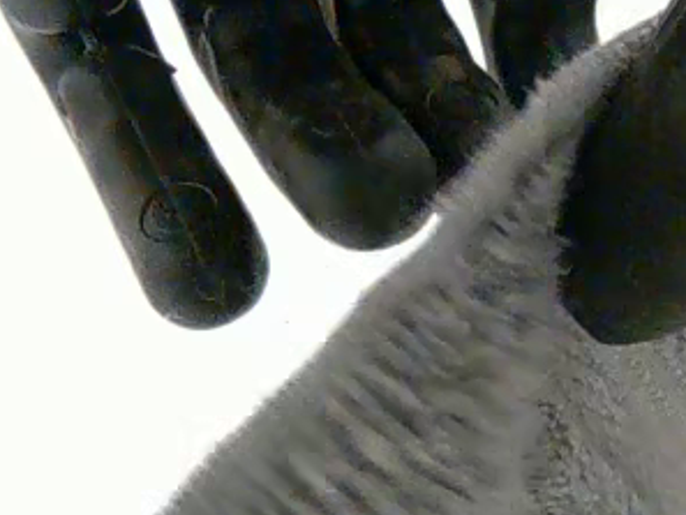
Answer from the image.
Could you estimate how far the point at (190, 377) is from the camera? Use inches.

~20 inches.

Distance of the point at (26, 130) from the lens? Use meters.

~0.60 meters.

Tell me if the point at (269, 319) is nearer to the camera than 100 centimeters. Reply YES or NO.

YES.

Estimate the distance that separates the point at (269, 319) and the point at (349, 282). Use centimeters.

~5 centimeters.

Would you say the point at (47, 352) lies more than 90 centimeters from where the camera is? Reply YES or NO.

NO.

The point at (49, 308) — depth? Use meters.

~0.63 meters.

